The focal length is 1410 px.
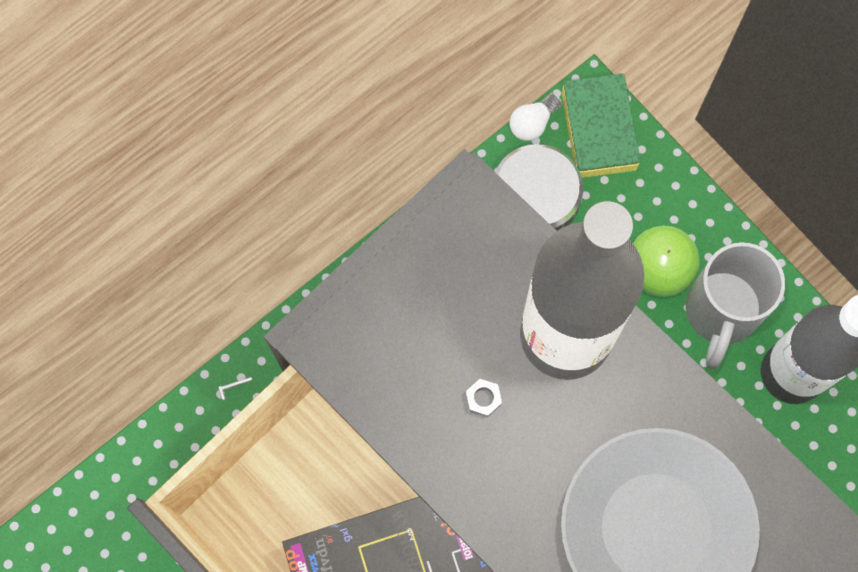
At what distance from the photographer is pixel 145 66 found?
7.046ft

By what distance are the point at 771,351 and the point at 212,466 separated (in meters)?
0.508

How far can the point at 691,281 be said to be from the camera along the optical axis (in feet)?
4.241

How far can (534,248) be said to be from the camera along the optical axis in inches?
46.24

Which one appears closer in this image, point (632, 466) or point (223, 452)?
point (632, 466)

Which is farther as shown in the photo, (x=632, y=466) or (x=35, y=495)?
(x=35, y=495)

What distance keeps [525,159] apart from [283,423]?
1.092 ft

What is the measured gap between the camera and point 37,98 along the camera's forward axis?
2136 millimetres

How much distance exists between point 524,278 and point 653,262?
16.7 centimetres

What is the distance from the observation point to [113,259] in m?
2.070

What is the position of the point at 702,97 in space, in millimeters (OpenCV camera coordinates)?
(412, -283, 2126)

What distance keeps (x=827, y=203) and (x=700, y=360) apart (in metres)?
0.714

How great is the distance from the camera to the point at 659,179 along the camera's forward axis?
1.358 meters

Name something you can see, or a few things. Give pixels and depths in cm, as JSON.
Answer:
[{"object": "sponge", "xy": [601, 125], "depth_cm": 134.5}, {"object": "hex key", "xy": [231, 385], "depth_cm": 130.7}]

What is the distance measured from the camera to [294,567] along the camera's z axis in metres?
1.211

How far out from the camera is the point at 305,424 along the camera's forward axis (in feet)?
4.210

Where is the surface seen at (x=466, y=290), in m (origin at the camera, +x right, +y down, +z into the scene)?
(0.031, 0.003, 1.166)

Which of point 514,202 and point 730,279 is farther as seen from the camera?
point 730,279
